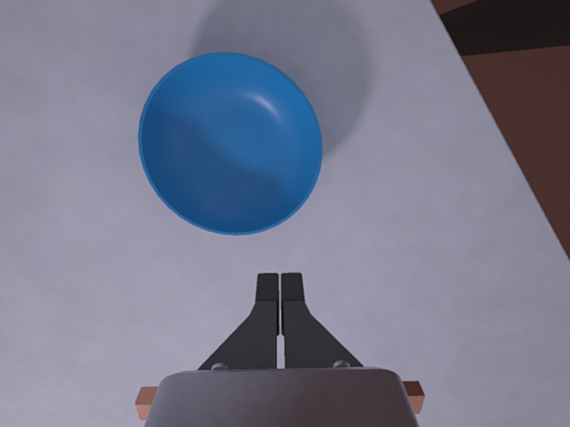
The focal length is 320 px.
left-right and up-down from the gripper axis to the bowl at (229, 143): Left 46 millimeters, up 23 millimeters.
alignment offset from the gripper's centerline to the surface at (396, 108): Right 110 millimeters, up 54 millimeters.
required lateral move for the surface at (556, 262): Right.
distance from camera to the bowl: 311 millimeters.
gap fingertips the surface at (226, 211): 186 millimeters.
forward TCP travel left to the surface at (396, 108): 194 millimeters.
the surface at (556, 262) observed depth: 369 millimeters.
